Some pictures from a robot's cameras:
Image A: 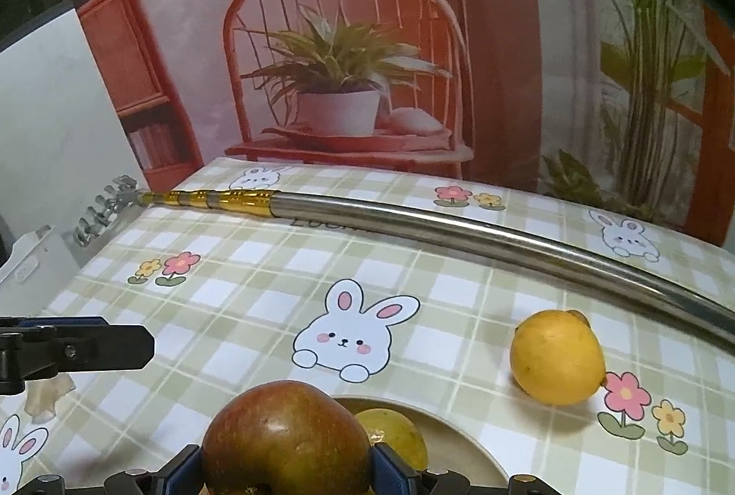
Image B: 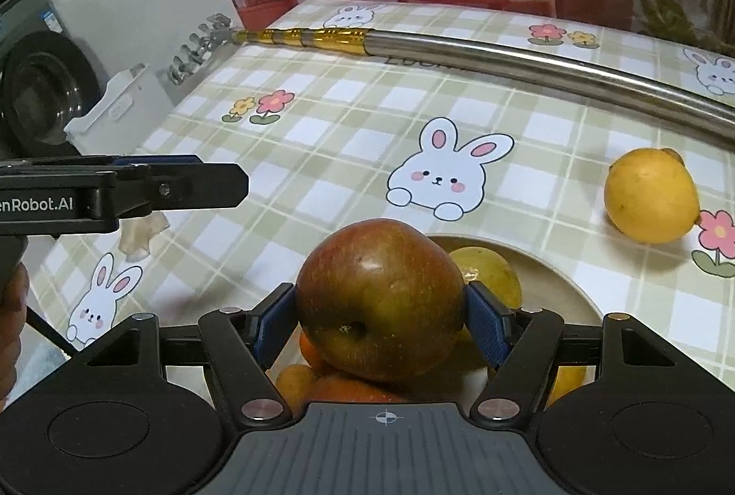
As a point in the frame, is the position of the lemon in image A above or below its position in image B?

Below.

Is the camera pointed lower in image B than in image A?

Yes.

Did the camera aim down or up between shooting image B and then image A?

Up.

